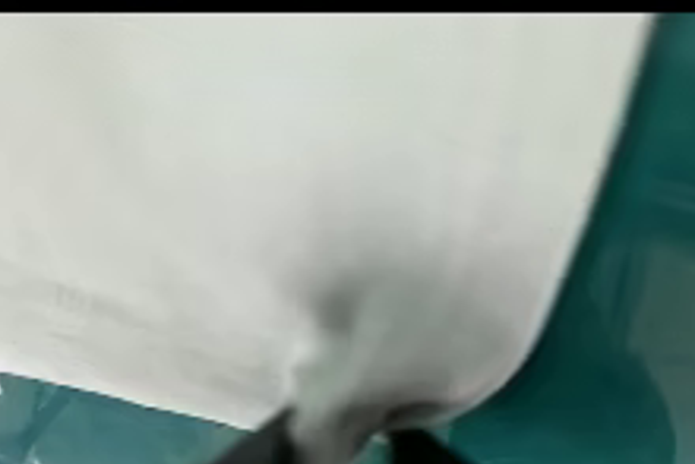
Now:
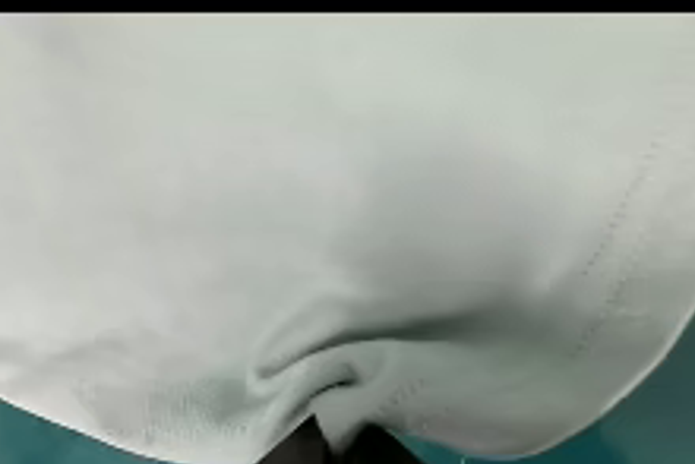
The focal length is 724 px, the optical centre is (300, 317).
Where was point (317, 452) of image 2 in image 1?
on the gripper
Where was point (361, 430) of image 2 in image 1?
on the gripper
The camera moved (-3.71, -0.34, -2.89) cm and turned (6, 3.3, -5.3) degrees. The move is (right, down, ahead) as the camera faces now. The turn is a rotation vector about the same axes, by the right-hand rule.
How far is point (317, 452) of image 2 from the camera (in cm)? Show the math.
Same point in image 1: it moves with the camera, so can't triangulate
Depth by eye ≈ 13.9 cm
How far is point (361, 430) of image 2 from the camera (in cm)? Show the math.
Same point in image 1: it moves with the camera, so can't triangulate
Depth by eye ≈ 15.0 cm
